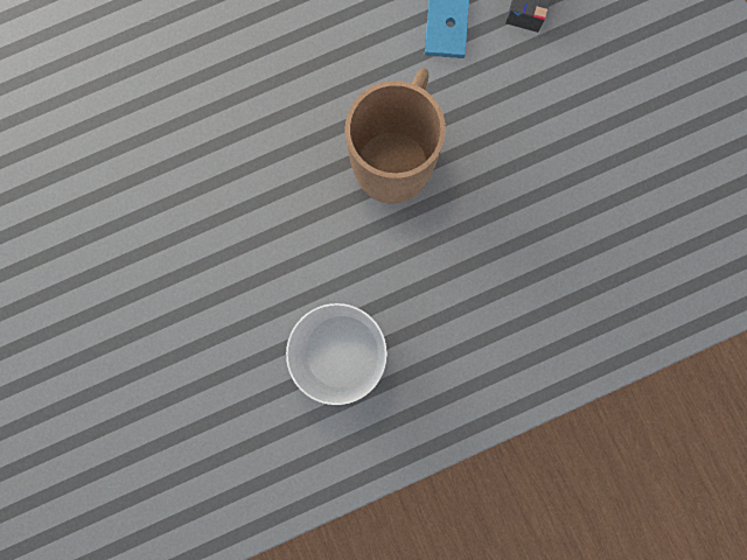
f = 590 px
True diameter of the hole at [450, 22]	0.011m
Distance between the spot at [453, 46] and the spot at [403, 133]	0.112m
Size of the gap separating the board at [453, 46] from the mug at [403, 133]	0.064m
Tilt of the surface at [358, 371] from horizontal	0°
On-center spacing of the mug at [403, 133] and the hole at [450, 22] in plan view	0.172m
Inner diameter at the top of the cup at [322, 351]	0.089m
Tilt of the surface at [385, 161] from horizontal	0°
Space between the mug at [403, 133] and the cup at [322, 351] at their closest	0.116m
